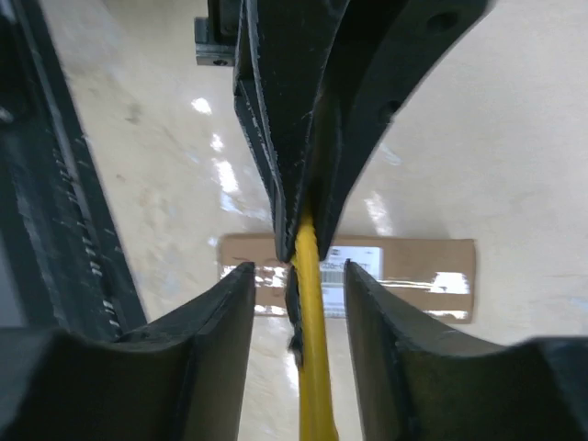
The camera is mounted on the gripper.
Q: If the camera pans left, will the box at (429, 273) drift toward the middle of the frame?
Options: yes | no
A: no
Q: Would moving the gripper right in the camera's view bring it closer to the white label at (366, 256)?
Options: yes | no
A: yes
